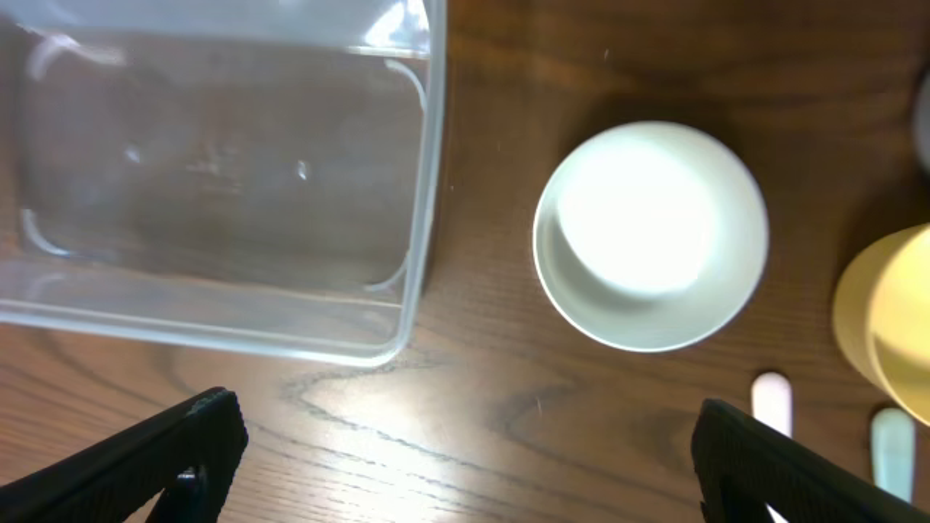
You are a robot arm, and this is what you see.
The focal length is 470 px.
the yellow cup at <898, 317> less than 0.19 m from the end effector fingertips no
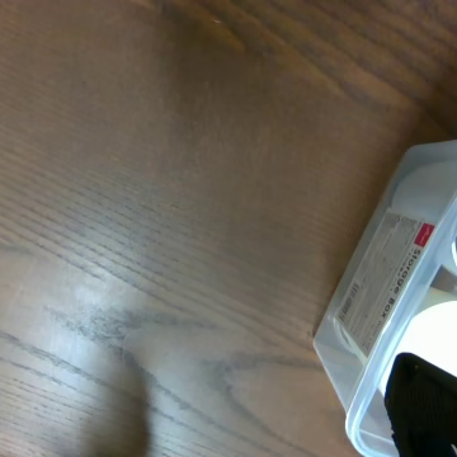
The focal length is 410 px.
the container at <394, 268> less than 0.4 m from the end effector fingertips yes
